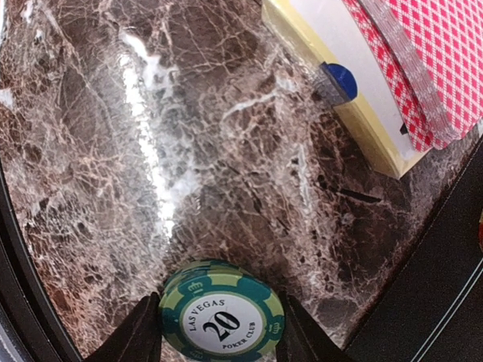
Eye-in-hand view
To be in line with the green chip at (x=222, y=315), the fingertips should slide 0.1 centimetres right.
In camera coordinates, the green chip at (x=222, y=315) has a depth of 7.7 centimetres.
